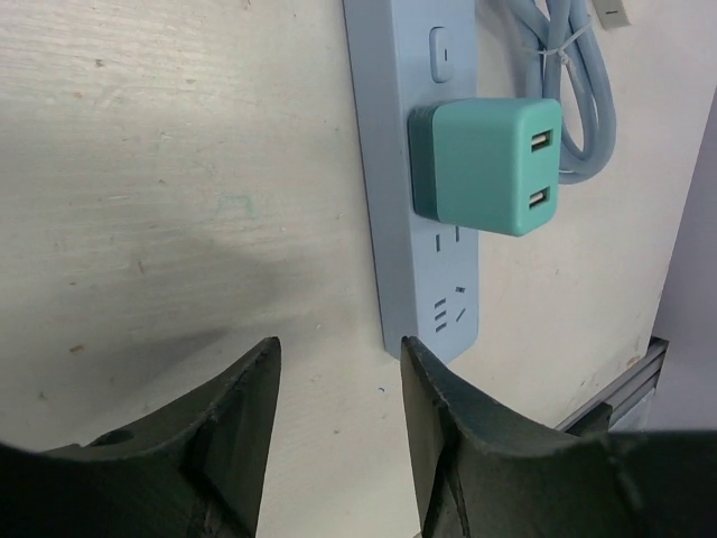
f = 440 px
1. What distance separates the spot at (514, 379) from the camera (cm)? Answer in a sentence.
The estimated depth of the spot at (514, 379) from the camera is 33 cm.
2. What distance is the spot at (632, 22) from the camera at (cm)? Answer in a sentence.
The camera's distance to the spot at (632, 22) comes out to 30 cm.
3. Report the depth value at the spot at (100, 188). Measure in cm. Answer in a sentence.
From the lens, the spot at (100, 188) is about 12 cm away.
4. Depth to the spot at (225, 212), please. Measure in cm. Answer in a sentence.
The camera sees the spot at (225, 212) at a depth of 15 cm.
